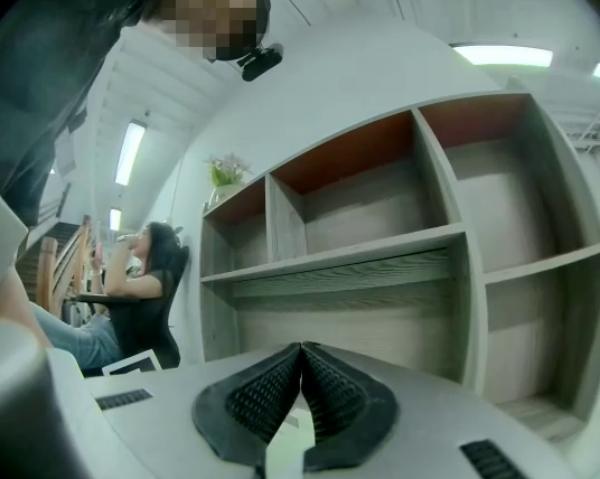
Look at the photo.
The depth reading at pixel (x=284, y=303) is 42.7 centimetres.
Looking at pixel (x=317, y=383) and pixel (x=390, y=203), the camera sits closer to pixel (x=317, y=383).
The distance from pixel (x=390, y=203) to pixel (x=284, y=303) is 35.6 centimetres.
